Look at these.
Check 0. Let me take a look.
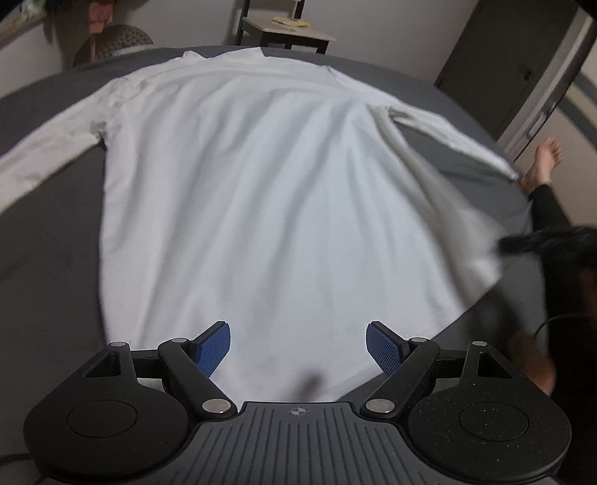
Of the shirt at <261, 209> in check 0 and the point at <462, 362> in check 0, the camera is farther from the shirt at <261, 209> in check 0.
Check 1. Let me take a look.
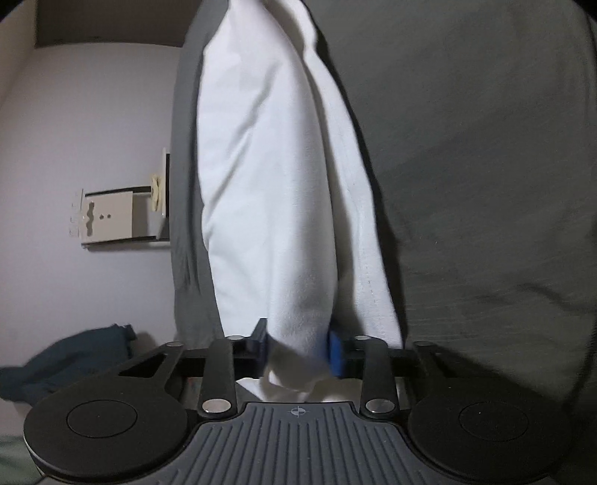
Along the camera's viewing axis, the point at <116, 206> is 143.2 cm out.
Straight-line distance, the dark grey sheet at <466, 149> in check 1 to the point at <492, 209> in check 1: 2.7 cm.
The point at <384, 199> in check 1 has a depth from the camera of 12.8 cm.
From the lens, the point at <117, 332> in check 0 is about 19.0 cm away.
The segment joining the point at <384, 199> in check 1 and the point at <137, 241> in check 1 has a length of 163.8 cm.
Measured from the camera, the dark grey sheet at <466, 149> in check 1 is 9.1 cm away.
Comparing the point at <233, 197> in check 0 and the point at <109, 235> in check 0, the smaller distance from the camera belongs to the point at <109, 235> in check 0.
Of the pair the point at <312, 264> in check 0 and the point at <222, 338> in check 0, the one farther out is the point at <312, 264> in check 0.
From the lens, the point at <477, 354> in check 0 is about 8.0 cm away.
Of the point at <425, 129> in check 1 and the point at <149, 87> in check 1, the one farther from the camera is the point at <149, 87> in check 1.
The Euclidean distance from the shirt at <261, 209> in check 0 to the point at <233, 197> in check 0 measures 3.4 cm.
